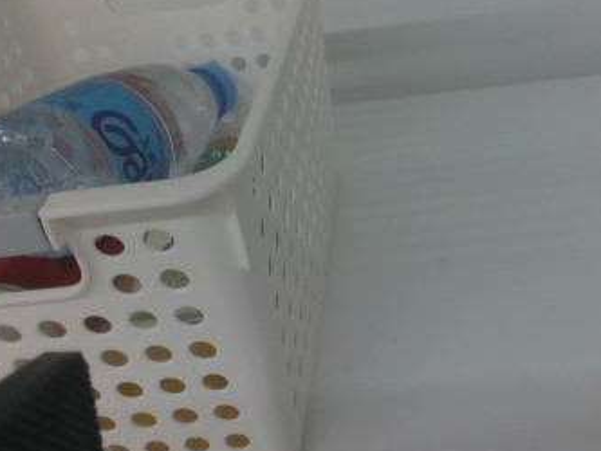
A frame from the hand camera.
Need depth of the bottle @ (120, 130) from the camera.
A) 52 centimetres
B) 35 centimetres
C) 24 centimetres
D) 16 centimetres

B) 35 centimetres

In gripper-forward terms, how far away is the blue cap from the tips?
A) 71 centimetres
B) 36 centimetres

B) 36 centimetres

Which way is the bottle @ (120, 130) from the fingertips, left or right, and how far?
A) 12 centimetres left
B) 12 centimetres right

A) 12 centimetres left

